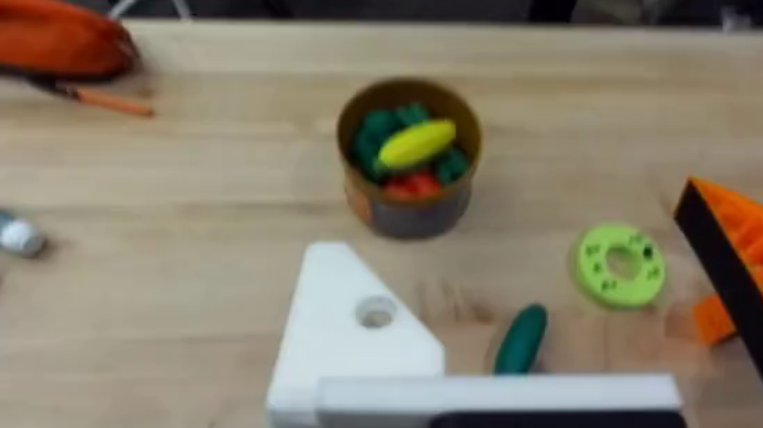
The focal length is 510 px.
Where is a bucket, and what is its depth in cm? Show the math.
Position in the image: (406, 218)
Edges: (409, 79), (409, 238)
Size in the image = 238 − 79 = 159 px
Real size ≈ 16.2 cm
Distance from the camera = focal length × real size ÷ size in the image = 510 × 16.2 ÷ 159 = 52.0 cm
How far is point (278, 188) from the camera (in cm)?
59.5
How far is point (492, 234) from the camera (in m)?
0.577
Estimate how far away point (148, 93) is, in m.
0.652
